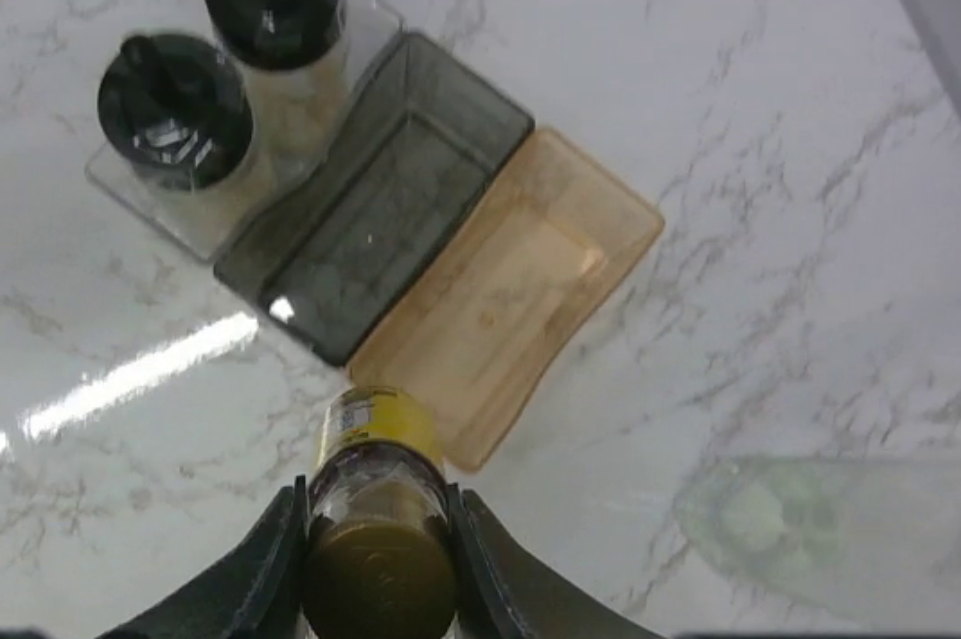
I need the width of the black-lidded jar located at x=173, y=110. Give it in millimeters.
57
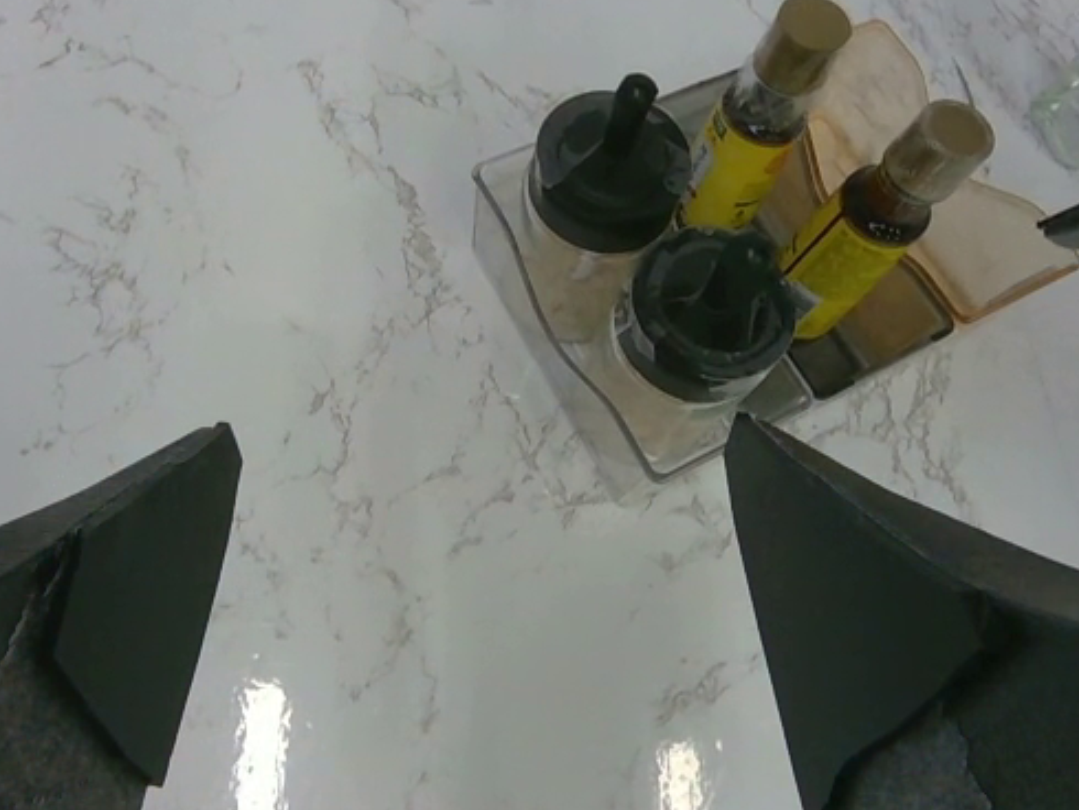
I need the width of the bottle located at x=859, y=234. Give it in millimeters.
34
